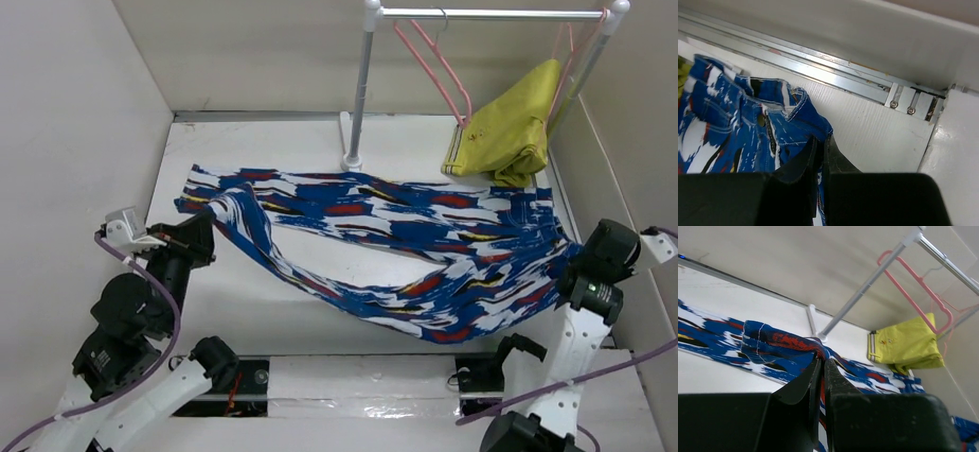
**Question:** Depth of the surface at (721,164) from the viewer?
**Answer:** 13.2 inches.

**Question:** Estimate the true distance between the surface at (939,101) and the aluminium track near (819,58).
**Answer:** About 8.6 inches.

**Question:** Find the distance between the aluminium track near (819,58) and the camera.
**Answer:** 13.8 inches.

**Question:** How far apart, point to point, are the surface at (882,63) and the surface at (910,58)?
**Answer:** Around 2.1 inches, point to point.

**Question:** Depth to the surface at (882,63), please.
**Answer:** Close to 12.0 inches.

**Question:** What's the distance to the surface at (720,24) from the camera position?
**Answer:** About 15.5 inches from the camera.

